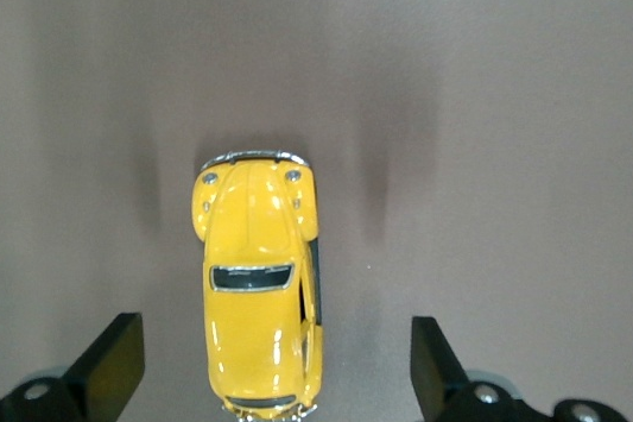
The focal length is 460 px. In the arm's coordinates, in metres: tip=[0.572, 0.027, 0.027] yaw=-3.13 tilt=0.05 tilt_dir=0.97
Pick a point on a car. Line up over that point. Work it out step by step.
Car: pixel (259, 289)
Where the gripper would land: (281, 326)
Error right in the picture ~ -0.006 m
Error up in the picture ~ 0.017 m
Picture right, in the arm's axes = (cos(yaw), sin(yaw)) = (cos(-3.13), sin(-3.13)) = (-1.000, -0.012)
Picture up, in the arm's axes = (-sin(yaw), cos(yaw)) = (0.012, -1.000)
Move = error right * picture right + error up * picture up = -0.006 * (-1.000, -0.012) + 0.017 * (0.012, -1.000) = (0.006, -0.017) m
Target = tip + move = (0.572, 0.027) + (0.006, -0.017) = (0.578, 0.010) m
Distance to move = sqrt(0.006**2 + (-0.017)**2) = 0.018 m
Lined up before moving (within 0.02 m)? 0.018 < 0.02, so yes
